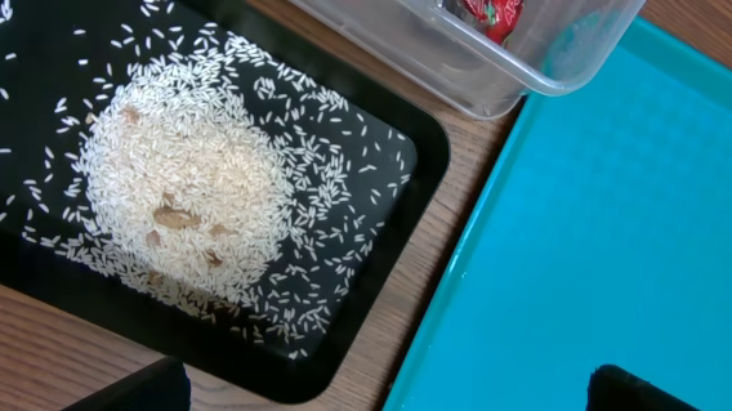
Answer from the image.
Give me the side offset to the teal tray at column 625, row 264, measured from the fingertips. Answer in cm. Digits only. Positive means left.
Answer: -17.0
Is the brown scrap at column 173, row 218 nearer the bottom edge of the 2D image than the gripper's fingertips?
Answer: no
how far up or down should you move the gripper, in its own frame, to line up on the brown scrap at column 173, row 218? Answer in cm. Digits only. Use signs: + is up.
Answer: -3.1
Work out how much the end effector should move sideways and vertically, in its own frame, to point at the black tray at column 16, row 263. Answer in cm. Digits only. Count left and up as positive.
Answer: [21.2, -4.7]
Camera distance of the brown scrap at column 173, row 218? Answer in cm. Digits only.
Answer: 25.2
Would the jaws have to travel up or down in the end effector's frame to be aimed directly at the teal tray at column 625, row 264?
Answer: down
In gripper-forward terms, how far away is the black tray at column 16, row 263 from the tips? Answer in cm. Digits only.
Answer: 13.2
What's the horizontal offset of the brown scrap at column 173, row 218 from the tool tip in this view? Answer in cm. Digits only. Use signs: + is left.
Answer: 13.1
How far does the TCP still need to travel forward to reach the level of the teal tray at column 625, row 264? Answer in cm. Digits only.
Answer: 19.0
